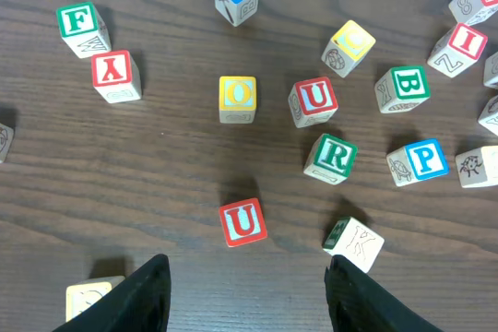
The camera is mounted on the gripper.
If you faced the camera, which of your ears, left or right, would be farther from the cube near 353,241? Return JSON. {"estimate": "right"}
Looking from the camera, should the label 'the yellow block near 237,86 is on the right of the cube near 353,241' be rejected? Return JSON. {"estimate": "yes"}
